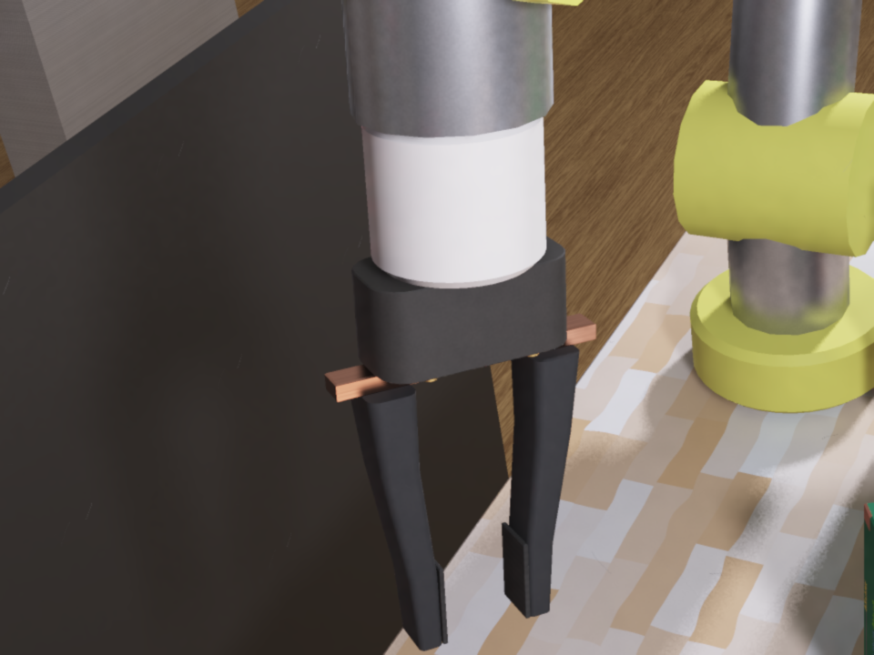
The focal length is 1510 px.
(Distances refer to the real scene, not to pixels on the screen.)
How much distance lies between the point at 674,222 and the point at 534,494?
7.376 feet

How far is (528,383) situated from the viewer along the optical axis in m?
0.47

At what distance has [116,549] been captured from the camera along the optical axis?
0.85m

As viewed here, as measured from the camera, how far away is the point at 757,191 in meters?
0.69

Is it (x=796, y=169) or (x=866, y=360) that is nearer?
(x=796, y=169)

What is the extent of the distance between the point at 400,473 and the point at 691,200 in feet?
0.98

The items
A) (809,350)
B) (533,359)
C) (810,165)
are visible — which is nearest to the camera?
(533,359)

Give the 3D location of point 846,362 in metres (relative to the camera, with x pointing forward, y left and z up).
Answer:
(0.720, -0.195, -0.017)

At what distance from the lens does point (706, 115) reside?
2.295ft

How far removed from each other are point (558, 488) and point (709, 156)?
0.849 ft

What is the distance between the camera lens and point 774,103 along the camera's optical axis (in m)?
0.68

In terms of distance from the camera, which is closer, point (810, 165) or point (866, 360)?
point (810, 165)

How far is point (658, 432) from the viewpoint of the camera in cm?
74.2

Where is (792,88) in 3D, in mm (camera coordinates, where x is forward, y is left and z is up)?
(674, -159, 107)

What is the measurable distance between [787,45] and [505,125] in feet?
0.99

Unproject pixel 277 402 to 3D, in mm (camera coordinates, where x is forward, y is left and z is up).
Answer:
(964, 102, -48)

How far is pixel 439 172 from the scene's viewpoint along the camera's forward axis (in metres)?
0.41

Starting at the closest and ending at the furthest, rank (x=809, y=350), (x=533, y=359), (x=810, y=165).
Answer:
1. (x=533, y=359)
2. (x=810, y=165)
3. (x=809, y=350)

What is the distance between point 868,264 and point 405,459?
0.46 meters

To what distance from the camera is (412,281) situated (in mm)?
432

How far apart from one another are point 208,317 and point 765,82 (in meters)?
0.37

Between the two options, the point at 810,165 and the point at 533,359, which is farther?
the point at 810,165

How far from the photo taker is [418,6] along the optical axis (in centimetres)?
39.3
